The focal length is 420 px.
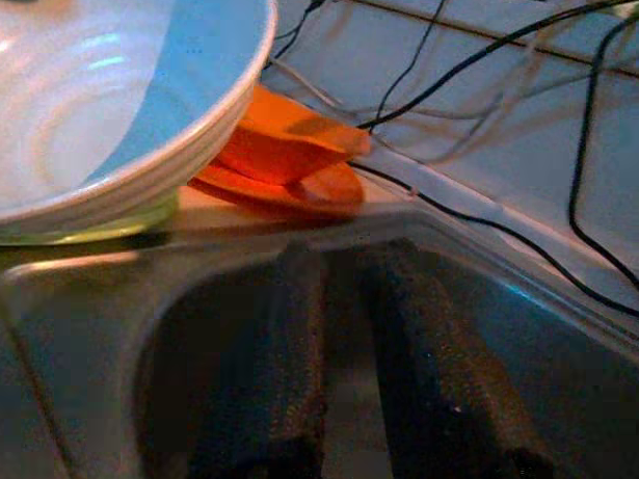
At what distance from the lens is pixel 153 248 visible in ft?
0.740

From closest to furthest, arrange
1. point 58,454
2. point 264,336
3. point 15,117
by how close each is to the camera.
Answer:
point 264,336
point 58,454
point 15,117

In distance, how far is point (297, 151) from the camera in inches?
12.72

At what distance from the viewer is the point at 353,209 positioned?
36.4 cm

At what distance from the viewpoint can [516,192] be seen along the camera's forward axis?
1.492ft

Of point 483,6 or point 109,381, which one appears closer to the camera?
point 109,381

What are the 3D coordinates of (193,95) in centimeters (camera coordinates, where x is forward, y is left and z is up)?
(16.9, 5.2, 6.0)

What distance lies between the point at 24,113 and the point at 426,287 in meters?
0.184

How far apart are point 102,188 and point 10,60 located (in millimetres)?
121

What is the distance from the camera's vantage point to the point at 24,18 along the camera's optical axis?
0.173m

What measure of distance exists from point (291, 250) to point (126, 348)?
0.107 m

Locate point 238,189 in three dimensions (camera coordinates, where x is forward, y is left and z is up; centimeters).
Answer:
(32.5, 6.4, 3.9)

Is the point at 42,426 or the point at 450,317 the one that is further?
the point at 42,426

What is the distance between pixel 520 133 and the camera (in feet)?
1.428

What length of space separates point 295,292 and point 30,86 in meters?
0.173

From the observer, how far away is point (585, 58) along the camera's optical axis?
1.236 feet

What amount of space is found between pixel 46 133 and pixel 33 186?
2.4 cm

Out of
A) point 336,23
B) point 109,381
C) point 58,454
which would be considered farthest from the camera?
point 336,23

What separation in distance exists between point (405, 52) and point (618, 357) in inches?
15.51

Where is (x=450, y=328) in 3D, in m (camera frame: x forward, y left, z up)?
(0.066, -0.021, -0.014)

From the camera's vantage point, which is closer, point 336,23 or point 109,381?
point 109,381

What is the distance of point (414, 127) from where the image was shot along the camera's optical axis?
52.2 cm

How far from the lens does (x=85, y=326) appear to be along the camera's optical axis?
0.164 m
